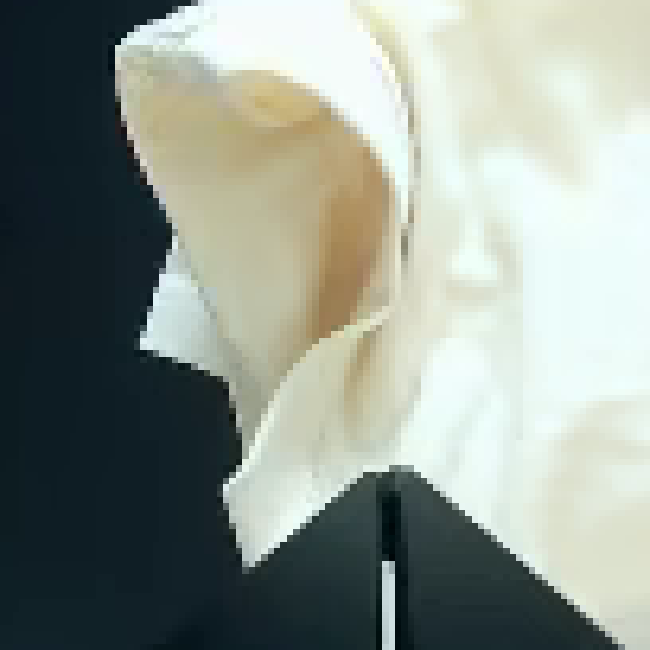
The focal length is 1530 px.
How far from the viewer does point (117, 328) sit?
432mm

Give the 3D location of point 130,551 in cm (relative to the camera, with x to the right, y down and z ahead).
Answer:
(-5.5, 6.5, 44.3)

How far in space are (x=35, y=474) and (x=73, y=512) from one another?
0.051 feet

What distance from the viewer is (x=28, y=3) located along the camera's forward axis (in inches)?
16.56

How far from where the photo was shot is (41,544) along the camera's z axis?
444mm

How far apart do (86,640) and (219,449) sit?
70mm

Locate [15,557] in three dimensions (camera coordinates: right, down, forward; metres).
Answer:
(-0.089, 0.067, 0.445)

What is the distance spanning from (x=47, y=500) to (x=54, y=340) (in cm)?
4.6

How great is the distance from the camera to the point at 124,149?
16.72 inches

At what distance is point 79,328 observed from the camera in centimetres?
43.3

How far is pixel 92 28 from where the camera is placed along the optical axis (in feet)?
1.379

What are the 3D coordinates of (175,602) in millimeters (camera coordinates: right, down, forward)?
(-43, 80, 445)

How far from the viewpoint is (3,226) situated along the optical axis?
0.430 metres

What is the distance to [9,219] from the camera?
430mm

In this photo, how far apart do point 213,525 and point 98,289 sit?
0.075 meters

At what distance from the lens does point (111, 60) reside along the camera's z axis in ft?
1.384
